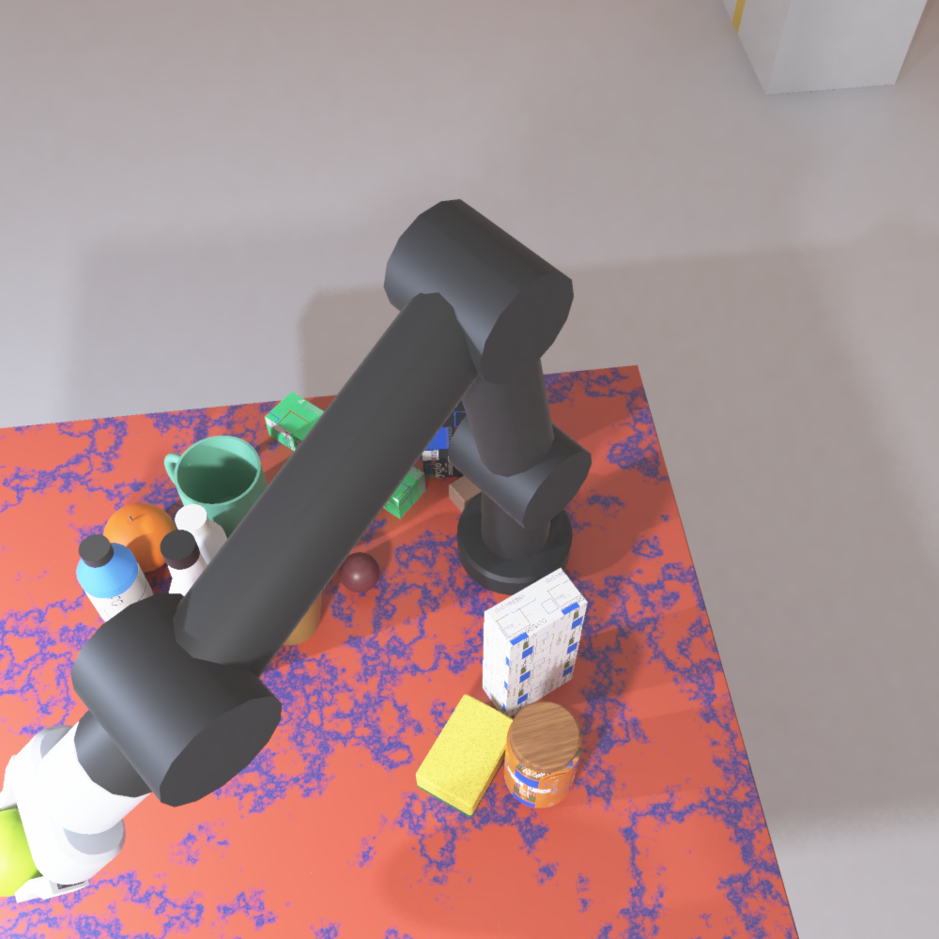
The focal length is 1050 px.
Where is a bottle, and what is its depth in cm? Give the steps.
Pixel: (110, 576)
Edge pixels: (83, 586), (134, 557)
Size in pixels = √((134 − 83)² + (586 − 557)²) = 59 px
True size ≈ 5.5 cm
Depth = focal length × true size ÷ size in pixels = 1050 × 5.5 ÷ 59 = 97.9 cm
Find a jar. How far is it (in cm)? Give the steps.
Pixel: (542, 754)
Edge pixels: (505, 748), (578, 760)
Size in pixels = √((578 − 505)² + (760 − 748)²) = 74 px
True size ≈ 6.5 cm
Depth = focal length × true size ÷ size in pixels = 1050 × 6.5 ÷ 74 = 92.2 cm
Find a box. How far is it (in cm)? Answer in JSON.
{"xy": [531, 642], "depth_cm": 92.2}
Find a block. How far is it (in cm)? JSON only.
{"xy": [462, 492], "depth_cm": 115.9}
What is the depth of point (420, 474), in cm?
116.3
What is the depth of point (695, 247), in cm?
239.0
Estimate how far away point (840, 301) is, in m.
2.295
